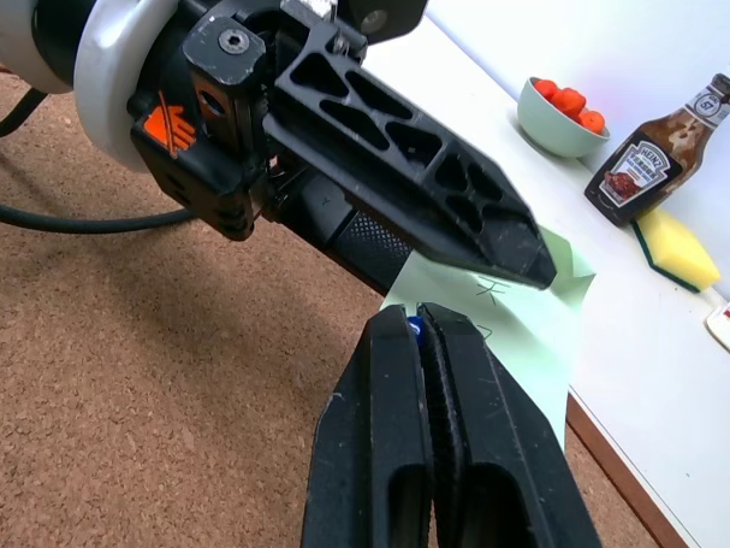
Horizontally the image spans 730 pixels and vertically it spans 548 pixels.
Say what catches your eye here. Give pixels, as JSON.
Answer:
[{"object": "blue pushpin", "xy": [415, 329]}]

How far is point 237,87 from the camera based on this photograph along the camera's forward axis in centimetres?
9.3

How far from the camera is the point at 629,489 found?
0.789ft

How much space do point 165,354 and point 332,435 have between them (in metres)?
0.13

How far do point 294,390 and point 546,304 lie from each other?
106 millimetres

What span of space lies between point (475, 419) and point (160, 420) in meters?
0.13

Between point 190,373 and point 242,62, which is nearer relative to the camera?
point 242,62

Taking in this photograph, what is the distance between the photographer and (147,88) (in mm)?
111

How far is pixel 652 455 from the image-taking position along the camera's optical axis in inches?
11.37

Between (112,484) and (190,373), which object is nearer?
(112,484)

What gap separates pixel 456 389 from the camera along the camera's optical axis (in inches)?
2.66

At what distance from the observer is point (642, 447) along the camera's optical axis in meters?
0.29

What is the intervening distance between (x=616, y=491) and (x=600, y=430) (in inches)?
1.97

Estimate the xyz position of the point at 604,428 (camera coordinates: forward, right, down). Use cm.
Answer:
(28.6, 14.7, 9.4)

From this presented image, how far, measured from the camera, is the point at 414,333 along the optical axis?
0.265 feet

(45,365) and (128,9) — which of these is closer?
(128,9)

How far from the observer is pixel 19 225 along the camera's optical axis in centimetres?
18.0

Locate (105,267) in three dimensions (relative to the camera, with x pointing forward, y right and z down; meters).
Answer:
(0.189, -0.105, -0.002)
